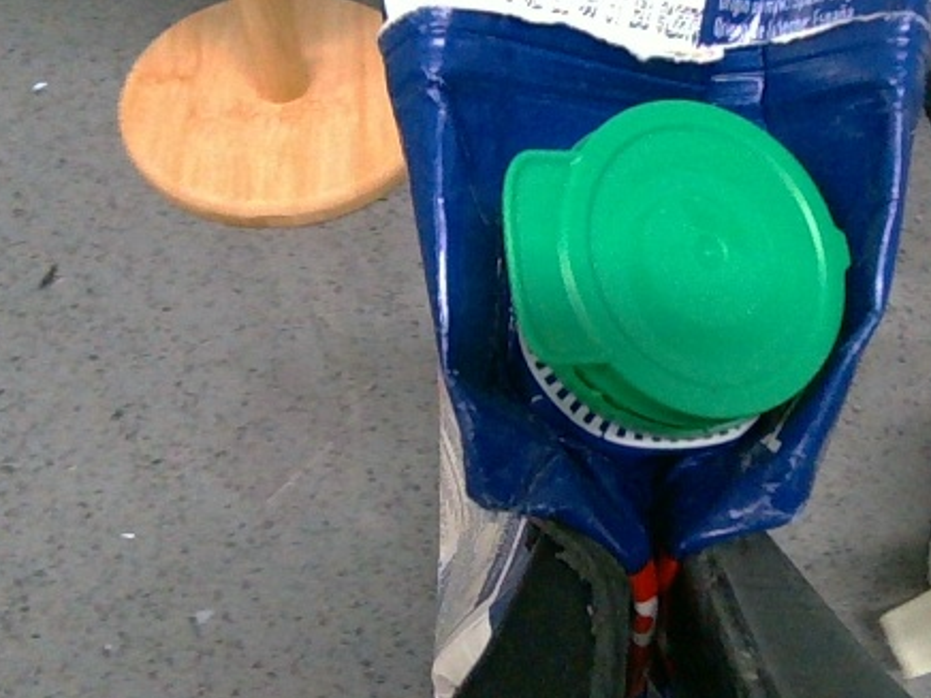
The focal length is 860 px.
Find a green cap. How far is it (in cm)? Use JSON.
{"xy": [675, 250], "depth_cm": 7.8}
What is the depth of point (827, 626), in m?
0.07
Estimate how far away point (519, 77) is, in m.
0.09
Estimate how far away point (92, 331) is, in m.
0.30
